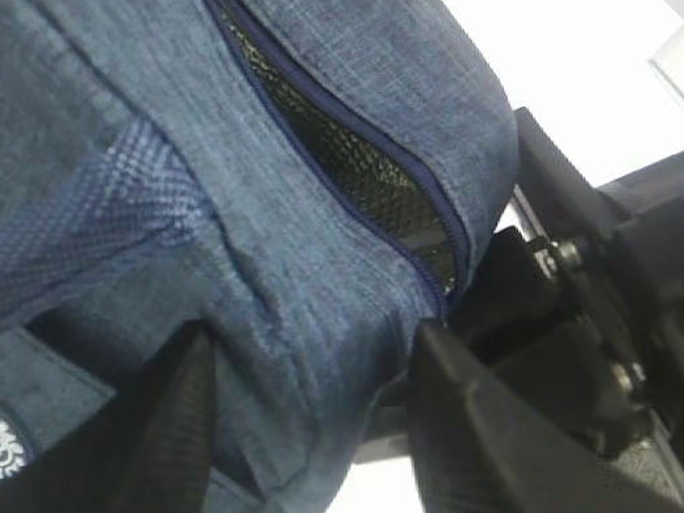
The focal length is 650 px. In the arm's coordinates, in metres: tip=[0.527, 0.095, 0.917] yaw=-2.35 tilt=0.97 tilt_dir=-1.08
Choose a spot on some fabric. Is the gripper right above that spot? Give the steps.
Fabric: at (57, 49)
Where the gripper would land: (316, 387)
Error right in the picture ≈ -0.056 m
Error up in the picture ≈ 0.038 m
Picture right, in the arm's axes = (cos(yaw), sin(yaw)) = (cos(-2.35), sin(-2.35)) = (-0.703, -0.711)
Picture up, in the arm's axes = (-sin(yaw), cos(yaw)) = (0.711, -0.703)
Move = error right × picture right + error up × picture up = -0.056 × (-0.703, -0.711) + 0.038 × (0.711, -0.703) = (0.066, 0.013) m
Target = tip + move = (0.527, 0.095) + (0.066, 0.013) = (0.593, 0.108) m
Length of the move = √(0.066² + 0.013²) = 0.067 m
Lined up (within 0.02 m)? 0.067 ≥ 0.02, so no
